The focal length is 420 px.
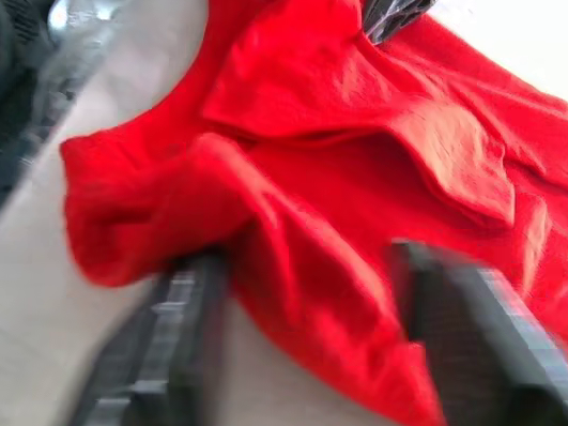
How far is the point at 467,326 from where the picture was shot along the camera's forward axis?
68 mm

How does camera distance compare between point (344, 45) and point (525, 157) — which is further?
point (525, 157)

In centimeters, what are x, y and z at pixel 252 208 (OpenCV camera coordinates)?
(-0.6, -0.1, 7.5)

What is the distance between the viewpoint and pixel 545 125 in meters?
0.217

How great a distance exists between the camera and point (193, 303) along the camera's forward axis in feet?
0.216

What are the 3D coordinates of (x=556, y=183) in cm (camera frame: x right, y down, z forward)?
(13.2, -1.4, 20.5)

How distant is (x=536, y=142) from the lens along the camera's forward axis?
0.213m

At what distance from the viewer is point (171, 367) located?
0.057m

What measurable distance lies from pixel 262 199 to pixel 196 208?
0.040 feet

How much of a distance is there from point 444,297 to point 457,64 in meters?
0.177

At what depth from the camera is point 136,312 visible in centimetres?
6.6

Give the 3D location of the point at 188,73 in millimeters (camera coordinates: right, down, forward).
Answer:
(-32, -47, 138)

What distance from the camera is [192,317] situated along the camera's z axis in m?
0.064

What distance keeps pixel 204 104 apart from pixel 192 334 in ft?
0.283

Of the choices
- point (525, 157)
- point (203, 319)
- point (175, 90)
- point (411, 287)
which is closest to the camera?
point (203, 319)

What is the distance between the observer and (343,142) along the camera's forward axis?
13.6cm

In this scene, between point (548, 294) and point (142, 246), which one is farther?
point (548, 294)

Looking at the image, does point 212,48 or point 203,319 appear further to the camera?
point 212,48

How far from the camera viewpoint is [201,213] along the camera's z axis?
0.073 metres

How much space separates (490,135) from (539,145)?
35mm

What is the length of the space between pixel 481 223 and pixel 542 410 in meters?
0.108

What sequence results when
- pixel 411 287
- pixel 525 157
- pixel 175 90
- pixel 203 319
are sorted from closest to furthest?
pixel 203 319 → pixel 411 287 → pixel 175 90 → pixel 525 157
